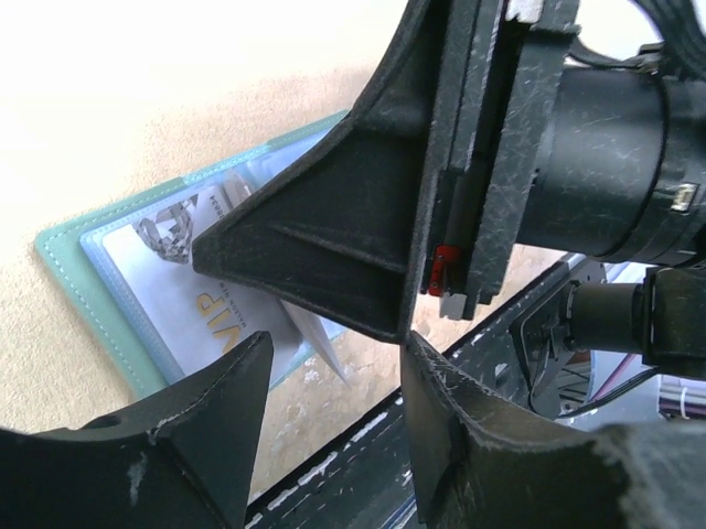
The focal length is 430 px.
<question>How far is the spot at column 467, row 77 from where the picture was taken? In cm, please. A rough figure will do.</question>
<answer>I'd estimate 9 cm.</answer>
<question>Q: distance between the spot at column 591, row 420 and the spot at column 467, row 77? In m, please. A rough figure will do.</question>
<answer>0.48 m or so.</answer>
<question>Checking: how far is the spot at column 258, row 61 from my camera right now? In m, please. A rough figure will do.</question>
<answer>Close to 0.20 m.</answer>
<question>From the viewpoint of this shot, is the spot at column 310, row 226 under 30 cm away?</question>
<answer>yes</answer>
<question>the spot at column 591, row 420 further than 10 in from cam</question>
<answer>yes</answer>
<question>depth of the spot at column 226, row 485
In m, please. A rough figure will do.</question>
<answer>I'd estimate 0.09 m.</answer>
